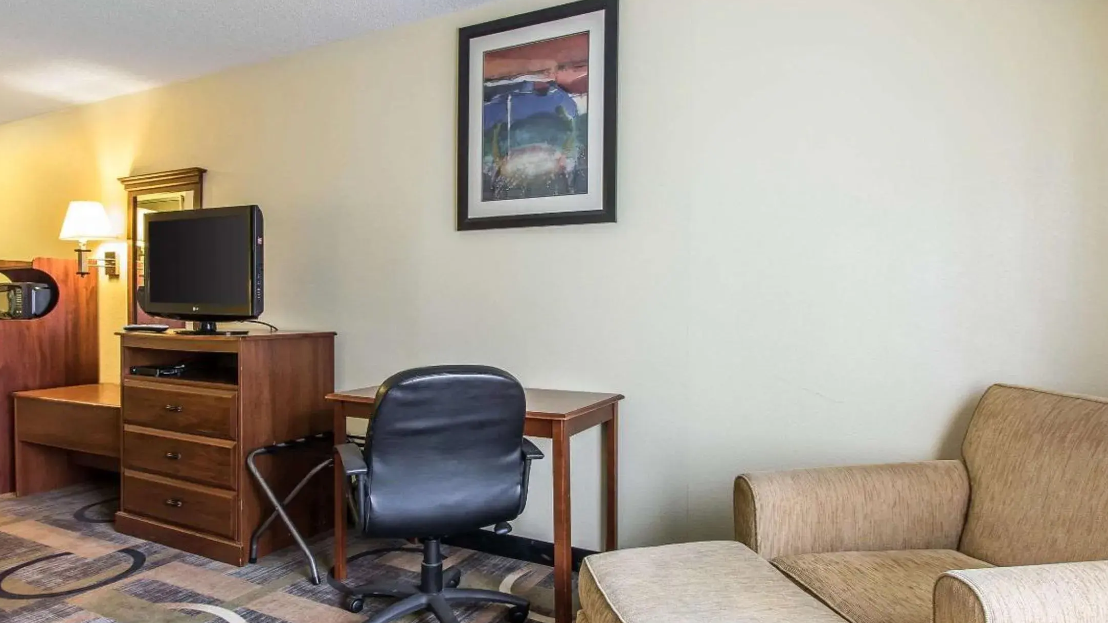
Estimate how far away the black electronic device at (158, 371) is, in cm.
314.3
